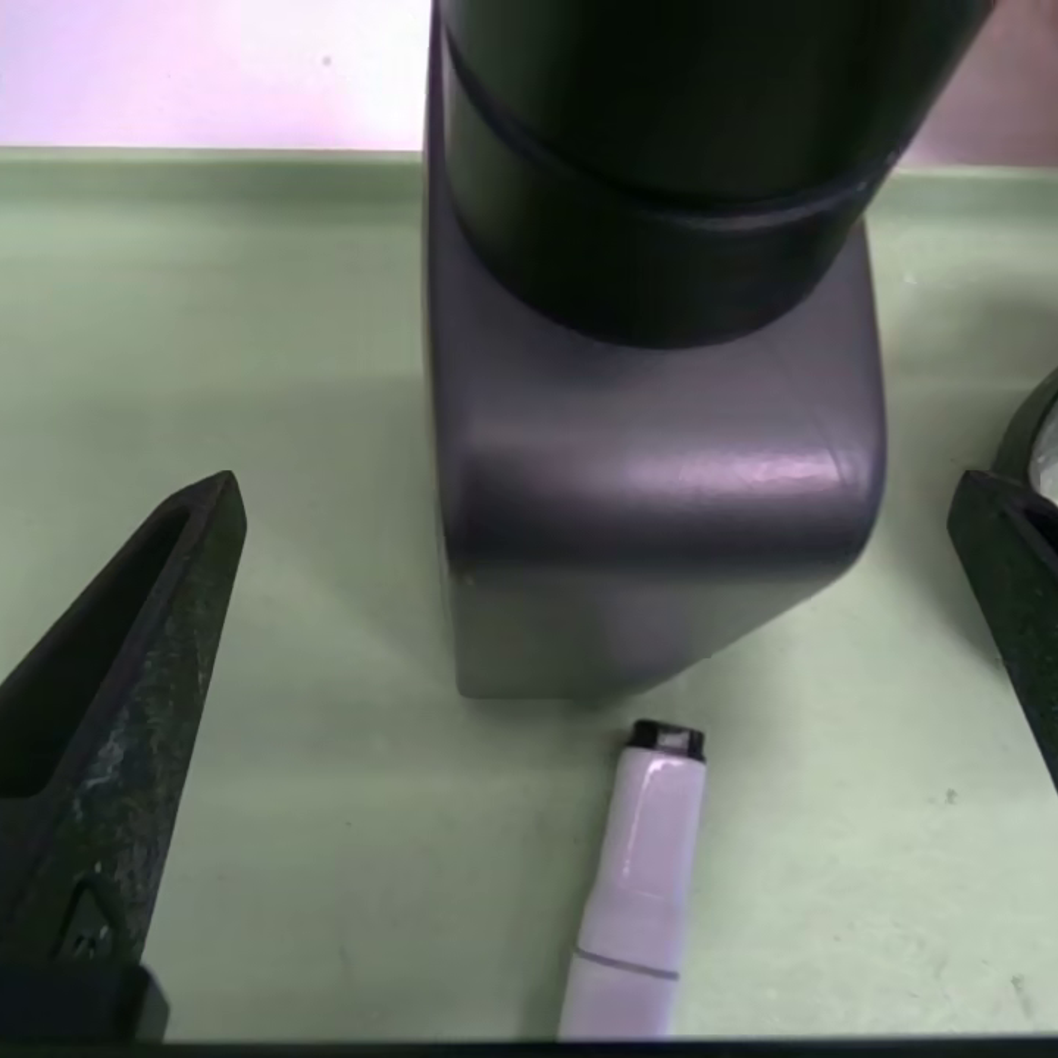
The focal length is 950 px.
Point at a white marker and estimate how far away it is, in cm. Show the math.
Position in the image: (623, 967)
Edges: (597, 878), (685, 895)
Size in the image = √((685 - 597)² + (895 - 878)²) = 90 px
Physical size ≈ 1.4 cm
Distance = focal length × physical size / size in the image = 950 × 1.4 / 90 = 14.8 cm
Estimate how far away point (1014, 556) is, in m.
0.106
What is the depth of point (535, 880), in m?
0.155
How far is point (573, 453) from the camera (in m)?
0.074
